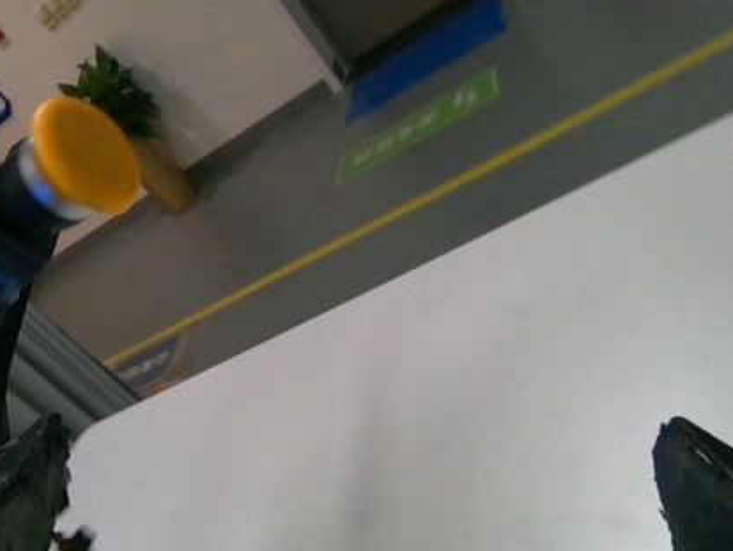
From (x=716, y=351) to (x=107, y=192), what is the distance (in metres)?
0.37

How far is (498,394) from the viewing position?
0.51 metres

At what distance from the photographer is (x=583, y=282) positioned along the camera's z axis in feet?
1.79

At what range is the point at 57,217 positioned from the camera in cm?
19.6

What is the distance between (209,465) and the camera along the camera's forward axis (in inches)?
26.09

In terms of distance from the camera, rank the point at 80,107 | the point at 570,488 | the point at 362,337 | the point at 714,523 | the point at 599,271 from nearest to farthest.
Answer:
the point at 714,523
the point at 80,107
the point at 570,488
the point at 599,271
the point at 362,337

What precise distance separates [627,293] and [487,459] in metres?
0.15

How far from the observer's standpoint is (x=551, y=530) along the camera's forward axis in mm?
411

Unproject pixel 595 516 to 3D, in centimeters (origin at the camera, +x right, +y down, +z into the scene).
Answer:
(12.5, 13.3, 40.2)

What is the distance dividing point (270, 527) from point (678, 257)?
14.25 inches

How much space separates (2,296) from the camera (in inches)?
8.61

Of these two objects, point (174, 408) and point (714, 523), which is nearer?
point (714, 523)

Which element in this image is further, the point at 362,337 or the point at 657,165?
the point at 362,337

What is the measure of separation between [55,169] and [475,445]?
0.37 meters

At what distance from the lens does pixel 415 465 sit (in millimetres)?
509

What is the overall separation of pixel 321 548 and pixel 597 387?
0.725ft

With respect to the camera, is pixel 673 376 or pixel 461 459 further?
pixel 461 459

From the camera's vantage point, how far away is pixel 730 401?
40.8cm

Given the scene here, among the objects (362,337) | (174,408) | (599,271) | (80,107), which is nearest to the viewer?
(80,107)

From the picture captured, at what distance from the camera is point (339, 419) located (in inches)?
23.62

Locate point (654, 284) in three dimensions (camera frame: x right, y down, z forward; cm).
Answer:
(19.5, 0.6, 50.3)

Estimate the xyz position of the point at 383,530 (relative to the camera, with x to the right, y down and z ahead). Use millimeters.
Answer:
(10, 174, 483)
